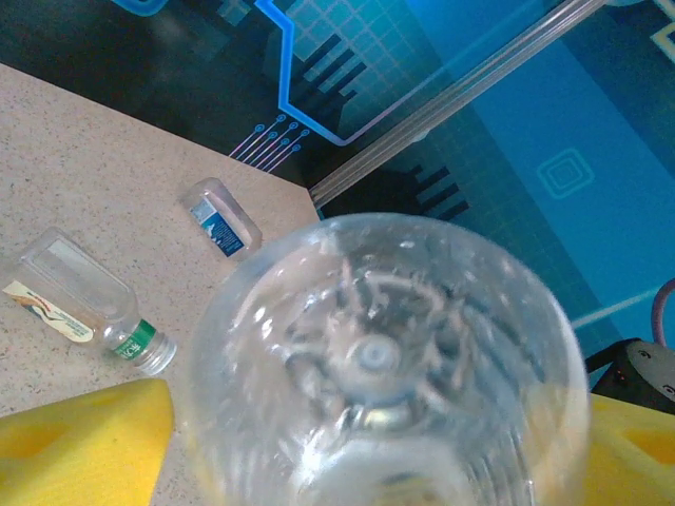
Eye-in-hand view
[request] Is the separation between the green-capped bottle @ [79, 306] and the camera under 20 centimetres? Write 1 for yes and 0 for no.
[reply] 0
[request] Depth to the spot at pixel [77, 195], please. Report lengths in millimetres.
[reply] 465 millimetres
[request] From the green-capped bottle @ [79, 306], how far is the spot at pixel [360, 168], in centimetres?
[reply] 70 centimetres
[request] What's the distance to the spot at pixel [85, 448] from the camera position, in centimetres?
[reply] 6 centimetres
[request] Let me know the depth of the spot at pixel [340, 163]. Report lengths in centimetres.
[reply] 95 centimetres
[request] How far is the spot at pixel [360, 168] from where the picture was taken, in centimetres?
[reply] 95 centimetres
